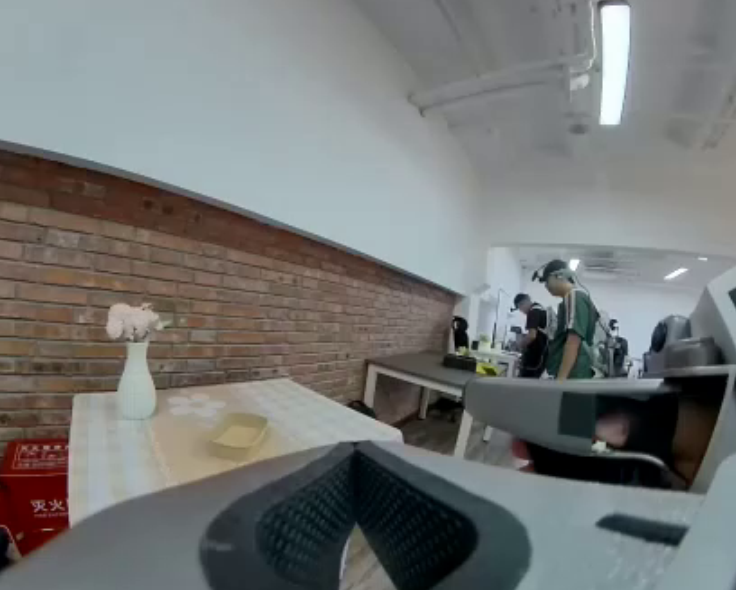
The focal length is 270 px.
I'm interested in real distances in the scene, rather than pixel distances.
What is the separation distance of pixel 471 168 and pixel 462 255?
1212 mm

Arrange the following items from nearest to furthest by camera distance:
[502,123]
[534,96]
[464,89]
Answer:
[464,89]
[534,96]
[502,123]

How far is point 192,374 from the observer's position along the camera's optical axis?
36.97 inches

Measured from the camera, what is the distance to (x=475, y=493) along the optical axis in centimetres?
6.5

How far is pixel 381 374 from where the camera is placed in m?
2.026

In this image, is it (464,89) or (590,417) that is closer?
(590,417)

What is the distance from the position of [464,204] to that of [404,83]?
4.916ft

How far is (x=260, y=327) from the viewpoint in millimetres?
1204

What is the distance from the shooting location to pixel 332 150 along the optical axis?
1.313m

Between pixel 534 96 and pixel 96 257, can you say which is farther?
pixel 534 96

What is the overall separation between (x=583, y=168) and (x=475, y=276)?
6.179 ft

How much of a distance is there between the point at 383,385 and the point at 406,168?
165.6cm

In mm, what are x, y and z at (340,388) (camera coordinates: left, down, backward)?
(178, 611, -1698)

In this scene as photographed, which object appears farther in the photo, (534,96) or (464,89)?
(534,96)

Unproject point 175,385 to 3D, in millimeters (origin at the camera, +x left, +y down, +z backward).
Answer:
(748, 349, -885)

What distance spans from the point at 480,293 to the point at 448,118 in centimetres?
209.4

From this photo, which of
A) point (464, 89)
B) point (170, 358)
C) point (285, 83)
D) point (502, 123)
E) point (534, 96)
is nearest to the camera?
point (170, 358)

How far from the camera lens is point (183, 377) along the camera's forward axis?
910 mm

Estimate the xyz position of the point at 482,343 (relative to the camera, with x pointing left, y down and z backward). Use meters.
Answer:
(-1.468, 0.612, -3.330)

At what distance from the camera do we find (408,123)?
1921 mm

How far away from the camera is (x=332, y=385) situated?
1.634m

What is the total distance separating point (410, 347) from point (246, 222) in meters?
1.797

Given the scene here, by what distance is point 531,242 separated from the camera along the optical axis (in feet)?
9.836
